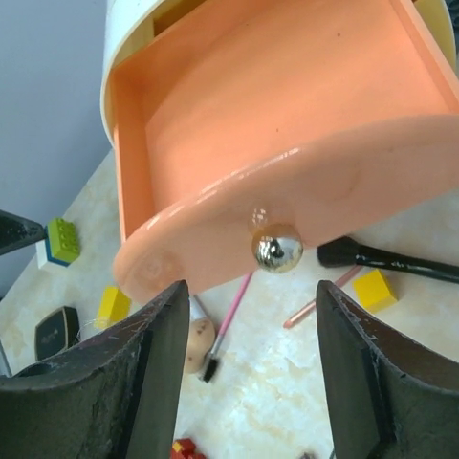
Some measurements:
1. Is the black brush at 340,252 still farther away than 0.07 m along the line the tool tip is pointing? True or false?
True
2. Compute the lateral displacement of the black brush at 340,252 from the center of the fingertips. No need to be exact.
Right 0.07 m
